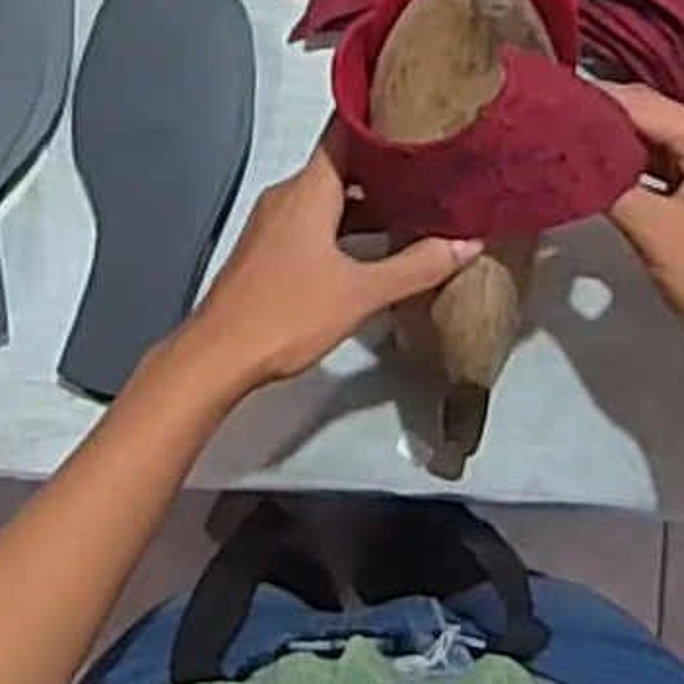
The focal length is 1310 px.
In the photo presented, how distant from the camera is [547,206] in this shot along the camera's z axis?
0.498m

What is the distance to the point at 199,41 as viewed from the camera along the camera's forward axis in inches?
25.25

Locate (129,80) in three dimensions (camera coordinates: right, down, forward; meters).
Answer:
(-0.105, -0.129, 0.643)

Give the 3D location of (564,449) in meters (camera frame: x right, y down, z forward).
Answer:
(0.111, 0.054, 0.661)

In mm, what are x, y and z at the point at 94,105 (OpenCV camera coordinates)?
(-123, -117, 647)

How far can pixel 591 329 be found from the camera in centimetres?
66.7

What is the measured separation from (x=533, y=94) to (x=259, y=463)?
26.8 cm

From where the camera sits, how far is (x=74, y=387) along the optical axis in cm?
65.0

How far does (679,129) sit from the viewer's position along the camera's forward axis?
527 millimetres

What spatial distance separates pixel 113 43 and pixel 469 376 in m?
0.254

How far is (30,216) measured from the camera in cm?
65.8

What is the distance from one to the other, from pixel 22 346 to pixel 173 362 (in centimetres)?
17.7

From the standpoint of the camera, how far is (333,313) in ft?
1.692

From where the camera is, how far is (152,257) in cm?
64.8

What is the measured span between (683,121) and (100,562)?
28.4cm

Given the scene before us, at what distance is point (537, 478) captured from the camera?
66.1 cm
